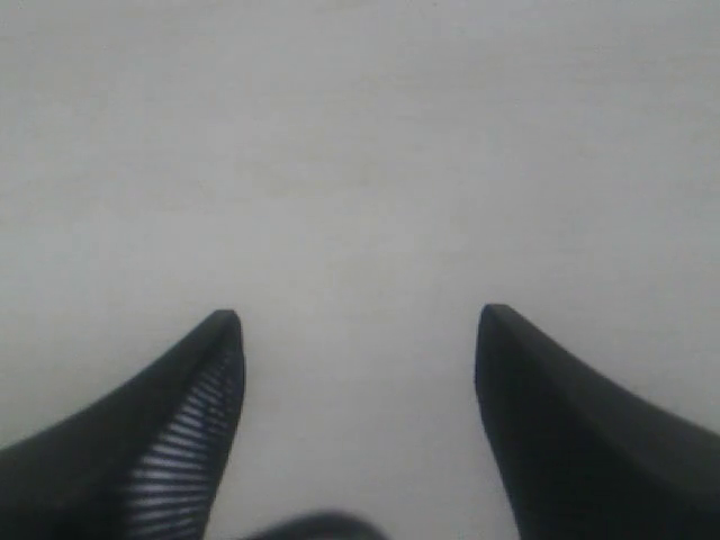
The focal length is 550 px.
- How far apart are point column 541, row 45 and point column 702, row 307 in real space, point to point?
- 3.5 inches
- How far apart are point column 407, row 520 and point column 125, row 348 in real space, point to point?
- 4.1 inches
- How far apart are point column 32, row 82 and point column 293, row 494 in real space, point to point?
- 7.1 inches
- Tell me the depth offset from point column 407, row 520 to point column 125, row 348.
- 1.2 inches
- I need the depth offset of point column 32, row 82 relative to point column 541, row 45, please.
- 1.8 inches
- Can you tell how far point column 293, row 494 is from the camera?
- 6.5 inches
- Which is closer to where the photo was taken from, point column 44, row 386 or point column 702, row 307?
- point column 702, row 307
